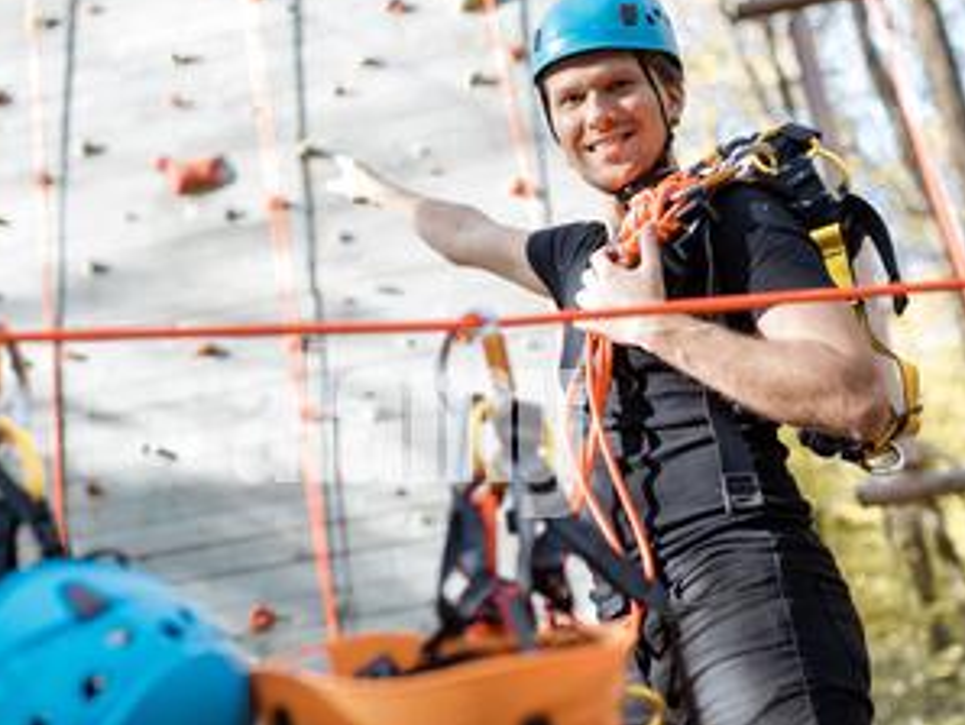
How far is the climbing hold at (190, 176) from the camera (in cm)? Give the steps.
Edge pixels: (160, 173), (232, 169)
Physical size ≈ 19.3 cm
Size in pixels = √((232 - 160)² + (173 - 169)²) = 72 px
Focal length ≈ 1480 px
Distance from the camera = focal length × physical size / size in pixels = 1480 × 19.3 / 72 = 396.7 cm
